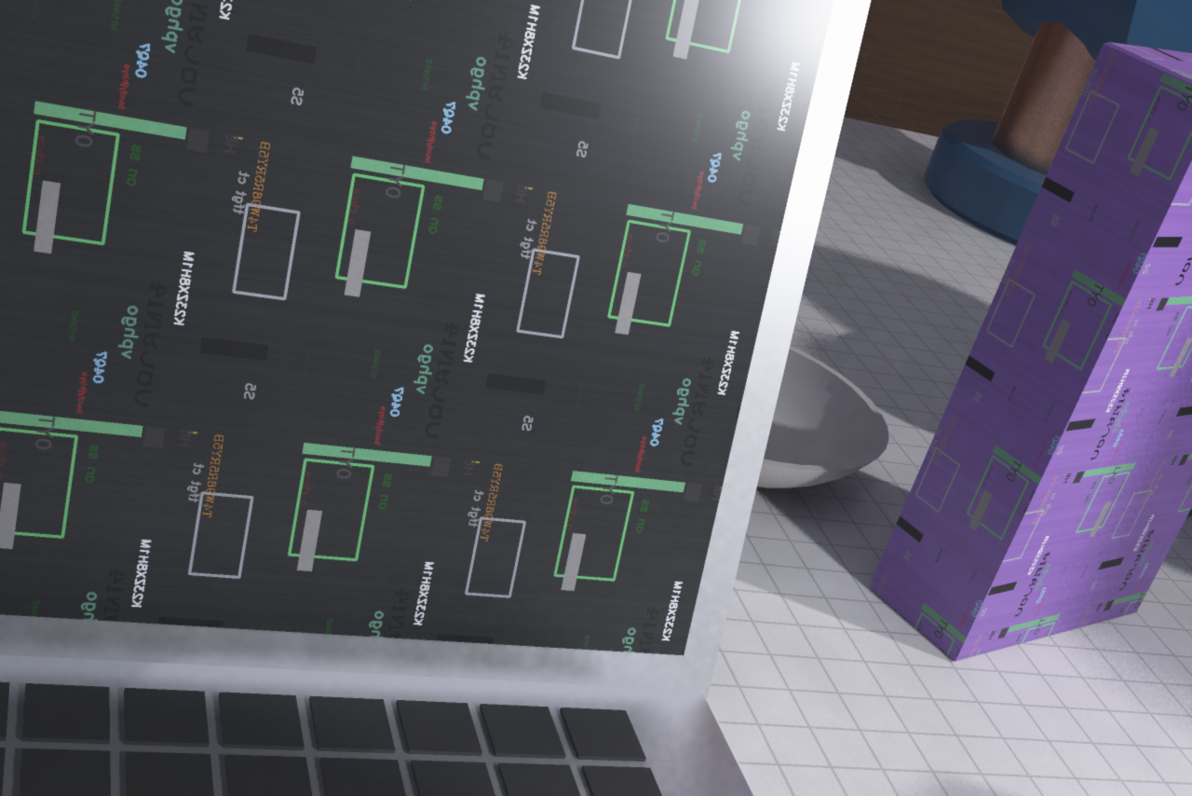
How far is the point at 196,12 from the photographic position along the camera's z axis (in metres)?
0.297

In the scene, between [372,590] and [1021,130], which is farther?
[1021,130]

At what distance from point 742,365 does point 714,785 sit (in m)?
0.093

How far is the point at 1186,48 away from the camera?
0.795m

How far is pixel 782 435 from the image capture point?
0.535m

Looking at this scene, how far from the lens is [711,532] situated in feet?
1.196

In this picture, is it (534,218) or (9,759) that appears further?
(534,218)

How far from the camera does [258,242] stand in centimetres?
31.3

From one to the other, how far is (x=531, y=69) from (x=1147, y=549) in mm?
267

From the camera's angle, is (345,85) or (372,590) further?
(372,590)

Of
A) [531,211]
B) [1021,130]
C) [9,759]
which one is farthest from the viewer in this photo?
[1021,130]

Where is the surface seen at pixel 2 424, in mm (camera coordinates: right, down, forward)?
(-116, 5, 306)

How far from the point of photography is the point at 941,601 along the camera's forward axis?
445mm

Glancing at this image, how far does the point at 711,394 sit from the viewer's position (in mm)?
355

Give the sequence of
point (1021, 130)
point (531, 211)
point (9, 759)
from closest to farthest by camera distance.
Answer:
point (9, 759) → point (531, 211) → point (1021, 130)

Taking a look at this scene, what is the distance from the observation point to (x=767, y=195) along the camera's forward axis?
346 millimetres

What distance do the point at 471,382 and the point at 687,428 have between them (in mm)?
52

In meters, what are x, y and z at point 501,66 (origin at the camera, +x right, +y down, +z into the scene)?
(-0.019, -0.067, 0.319)

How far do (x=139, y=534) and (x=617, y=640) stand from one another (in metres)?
0.111

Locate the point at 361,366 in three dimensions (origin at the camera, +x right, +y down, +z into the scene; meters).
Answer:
(-0.049, -0.006, 0.326)

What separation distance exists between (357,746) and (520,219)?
114 millimetres

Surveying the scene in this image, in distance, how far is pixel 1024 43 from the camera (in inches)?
43.77

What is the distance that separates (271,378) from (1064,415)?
0.685 feet
